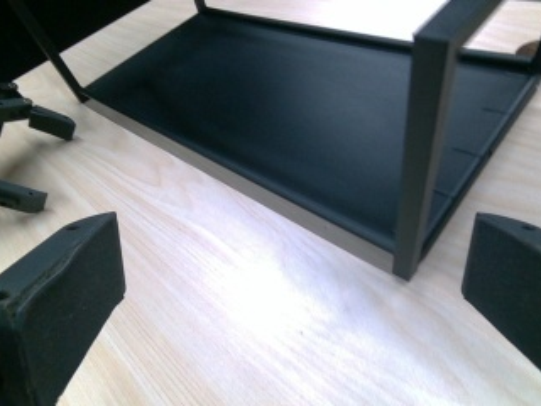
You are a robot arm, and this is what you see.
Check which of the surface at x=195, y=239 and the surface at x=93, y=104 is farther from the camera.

The surface at x=93, y=104

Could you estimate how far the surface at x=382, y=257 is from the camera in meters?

Around 0.212 m

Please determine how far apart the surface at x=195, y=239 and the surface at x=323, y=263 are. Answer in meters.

Around 0.086 m

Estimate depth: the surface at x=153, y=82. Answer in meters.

Around 0.367 m

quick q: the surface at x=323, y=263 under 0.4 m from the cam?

Yes

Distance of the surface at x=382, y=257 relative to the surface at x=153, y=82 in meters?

Around 0.285 m

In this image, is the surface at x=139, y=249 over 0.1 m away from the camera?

Yes

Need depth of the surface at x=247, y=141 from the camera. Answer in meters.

Around 0.278 m

